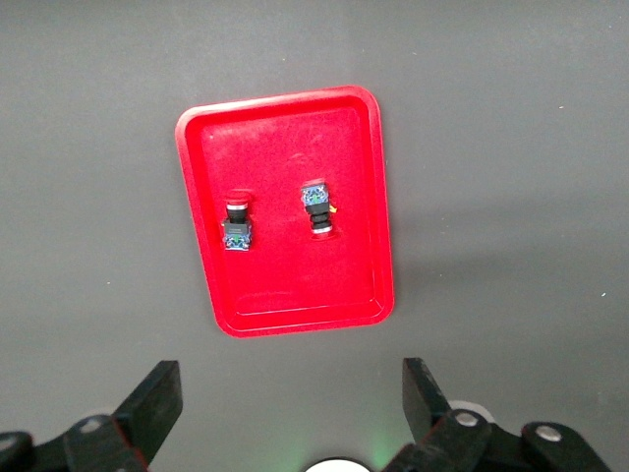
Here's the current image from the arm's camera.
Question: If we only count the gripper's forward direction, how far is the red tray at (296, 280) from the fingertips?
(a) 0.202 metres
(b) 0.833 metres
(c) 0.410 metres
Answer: (c)

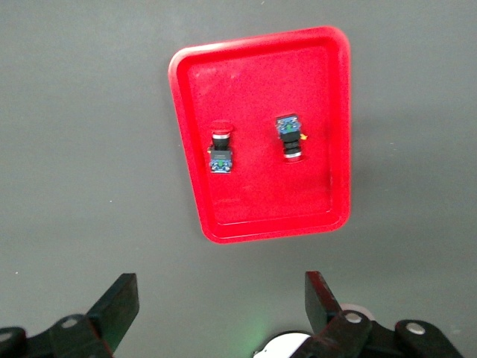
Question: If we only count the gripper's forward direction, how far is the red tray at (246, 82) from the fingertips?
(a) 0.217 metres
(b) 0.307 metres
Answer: (b)

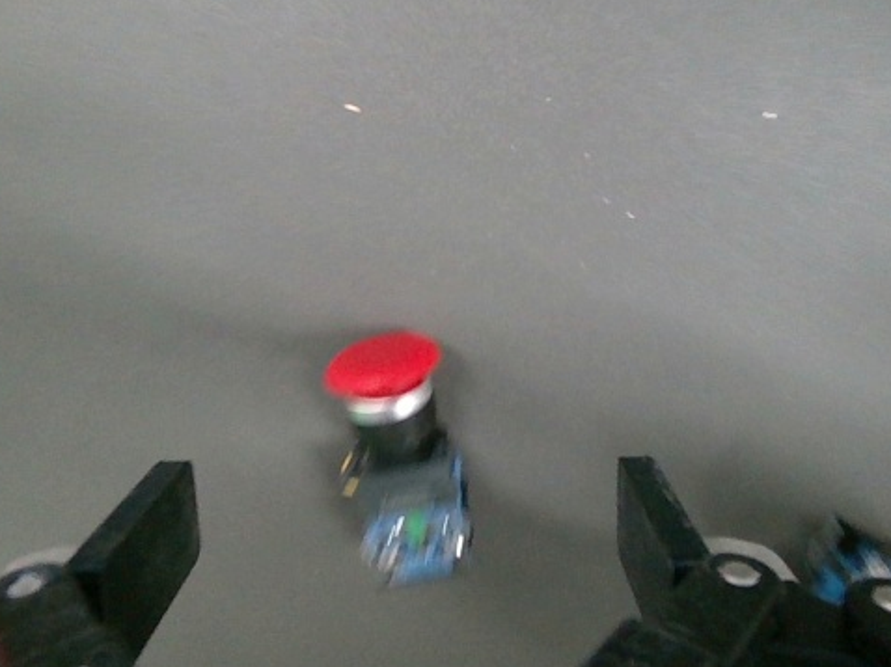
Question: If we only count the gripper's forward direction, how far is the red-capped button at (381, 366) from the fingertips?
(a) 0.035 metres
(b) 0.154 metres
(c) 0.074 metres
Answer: (c)

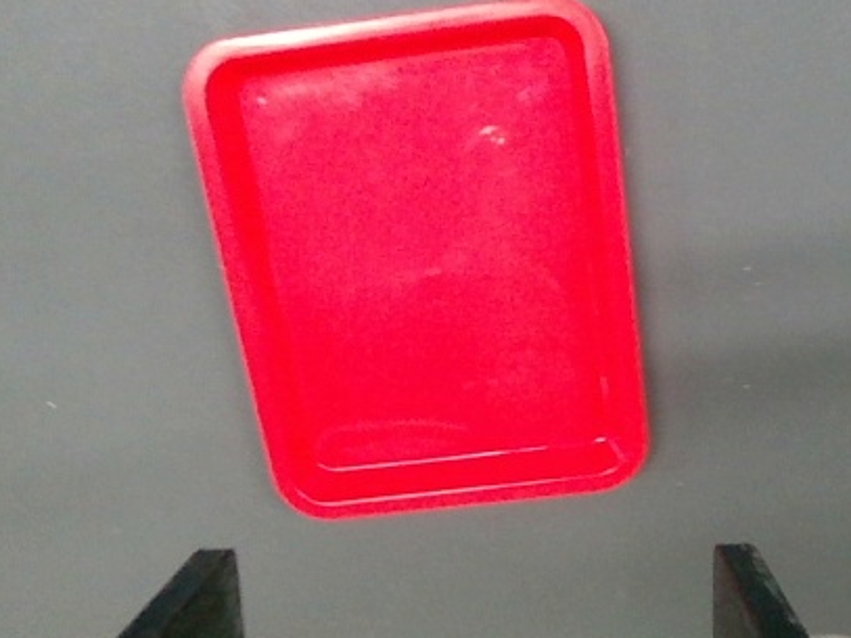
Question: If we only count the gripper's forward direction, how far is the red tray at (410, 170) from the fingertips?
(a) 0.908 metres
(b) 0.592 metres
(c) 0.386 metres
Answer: (c)

